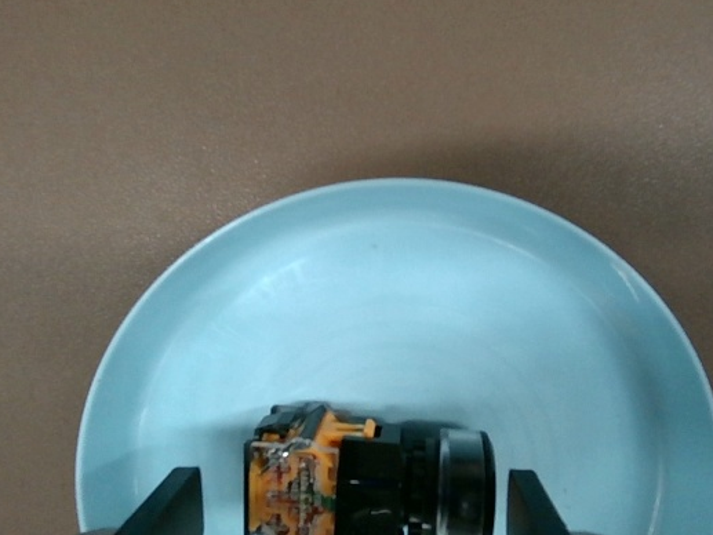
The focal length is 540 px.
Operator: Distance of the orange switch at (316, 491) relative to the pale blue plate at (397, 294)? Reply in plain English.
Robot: The real-world distance between the pale blue plate at (397, 294) and the orange switch at (316, 491) is approximately 0.058 metres.
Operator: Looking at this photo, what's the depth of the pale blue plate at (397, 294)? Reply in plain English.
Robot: The camera sees the pale blue plate at (397, 294) at a depth of 0.154 metres.
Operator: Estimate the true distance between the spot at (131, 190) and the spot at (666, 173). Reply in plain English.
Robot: Between the spot at (131, 190) and the spot at (666, 173), the distance is 0.158 metres.
